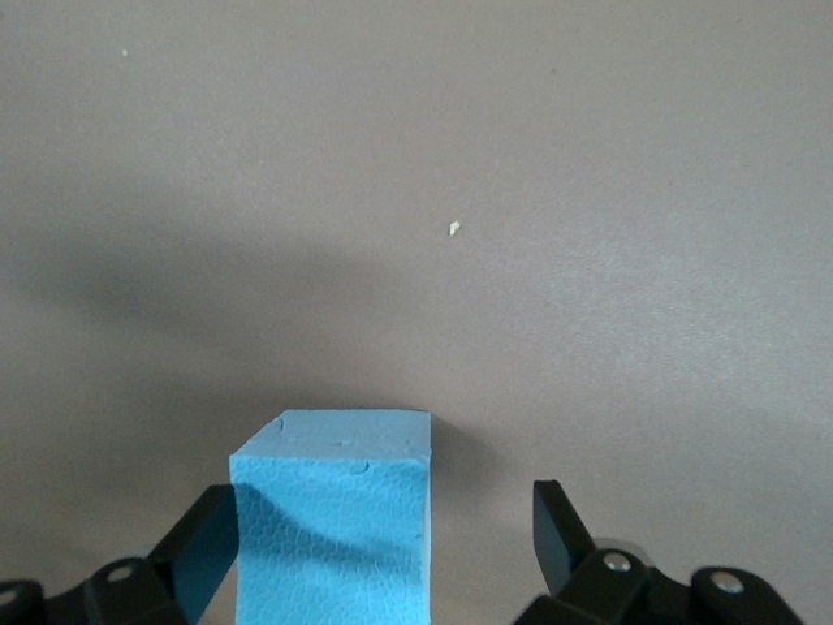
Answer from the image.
Query: Where do I need to move, side to side and up and down, to be pointing at the square-on blue block at (331, 482)?
Result: Left: 15mm, up: 14mm.
Query: What's the distance to the square-on blue block at (331, 482) from the camera position?
Result: 145mm.
